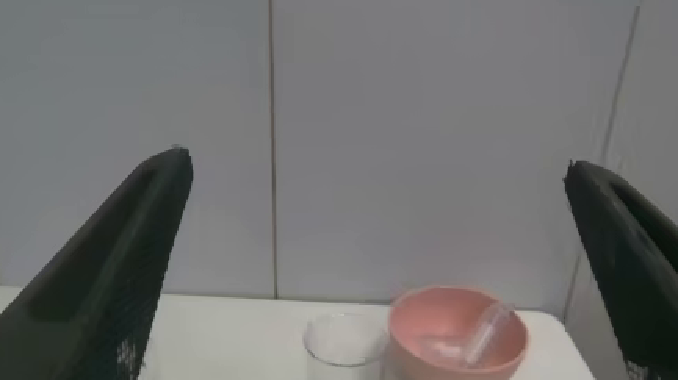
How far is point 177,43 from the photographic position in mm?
586

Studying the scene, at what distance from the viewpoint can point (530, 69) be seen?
0.580 meters

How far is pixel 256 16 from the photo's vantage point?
571 millimetres

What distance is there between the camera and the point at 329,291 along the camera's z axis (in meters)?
0.707

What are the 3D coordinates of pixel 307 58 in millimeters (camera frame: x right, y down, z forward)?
(-36, -151, 586)

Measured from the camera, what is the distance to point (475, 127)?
609 mm

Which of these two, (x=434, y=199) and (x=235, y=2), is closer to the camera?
(x=235, y=2)

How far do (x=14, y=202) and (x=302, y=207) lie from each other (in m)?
0.390

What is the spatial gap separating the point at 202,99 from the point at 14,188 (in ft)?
0.963

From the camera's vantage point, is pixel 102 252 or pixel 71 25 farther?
pixel 71 25

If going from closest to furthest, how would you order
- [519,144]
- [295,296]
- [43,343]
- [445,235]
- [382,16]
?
[43,343]
[382,16]
[519,144]
[445,235]
[295,296]

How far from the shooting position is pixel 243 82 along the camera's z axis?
0.600 meters

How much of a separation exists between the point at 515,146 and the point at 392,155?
15.0cm

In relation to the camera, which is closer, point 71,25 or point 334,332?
point 334,332

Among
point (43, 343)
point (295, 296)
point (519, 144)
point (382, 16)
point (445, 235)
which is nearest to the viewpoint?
point (43, 343)

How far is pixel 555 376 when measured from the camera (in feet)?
1.917

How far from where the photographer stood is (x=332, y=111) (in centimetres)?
60.9

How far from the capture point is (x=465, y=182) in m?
0.636

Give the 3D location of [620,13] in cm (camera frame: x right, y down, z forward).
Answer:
(30.7, -19.3, 55.3)

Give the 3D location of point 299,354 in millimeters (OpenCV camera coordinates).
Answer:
(-47, 197, 608)

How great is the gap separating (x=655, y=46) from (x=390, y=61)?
0.956 ft

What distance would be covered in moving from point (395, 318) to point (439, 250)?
5.53 inches

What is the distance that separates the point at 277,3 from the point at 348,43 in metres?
0.089
